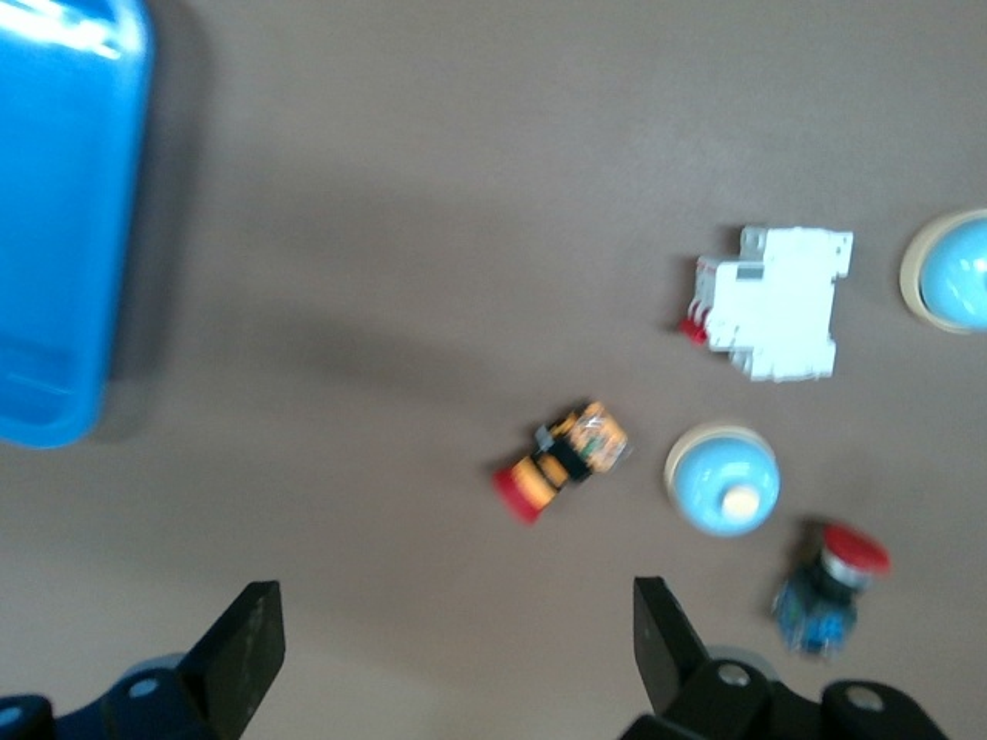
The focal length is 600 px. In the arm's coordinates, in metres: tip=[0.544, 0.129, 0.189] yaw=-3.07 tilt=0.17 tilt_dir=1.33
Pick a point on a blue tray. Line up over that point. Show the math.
Blue tray: at (73, 54)
Where the gripper would land: (492, 381)
Offset right in the image ~ -0.215 m
Offset up in the image ~ 0.181 m
Image right, in the arm's axes = (cos(yaw), sin(yaw)) = (cos(-3.07), sin(-3.07)) = (-0.997, -0.072)
Image up, in the arm's axes = (-sin(yaw), cos(yaw)) = (0.072, -0.997)
Move = offset right * image right + offset up * image up = -0.215 * (-0.997, -0.072) + 0.181 * (0.072, -0.997) = (0.227, -0.165) m
Goal = tip + move = (0.544, 0.129) + (0.227, -0.165) = (0.771, -0.036) m
Length of the move = sqrt(0.227**2 + (-0.165)**2) = 0.281 m
Lined up before moving (within 0.02 m)? 0.281 >= 0.02, so no
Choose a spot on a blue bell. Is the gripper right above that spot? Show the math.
Blue bell: at (944, 269)
Where the gripper would land: (492, 381)
Offset right in the image ~ 0.236 m
Offset up in the image ~ 0.067 m
Image right, in the arm's axes = (cos(yaw), sin(yaw)) = (cos(-3.07), sin(-3.07)) = (-0.997, -0.072)
Image up, in the arm's axes = (-sin(yaw), cos(yaw)) = (0.072, -0.997)
Move = offset right * image right + offset up * image up = 0.236 * (-0.997, -0.072) + 0.067 * (0.072, -0.997) = (-0.230, -0.084) m
Goal = tip + move = (0.544, 0.129) + (-0.230, -0.084) = (0.314, 0.045) m
Length of the move = sqrt((-0.230)**2 + (-0.084)**2) = 0.245 m
Lined up (within 0.02 m)? 0.245 >= 0.02, so no
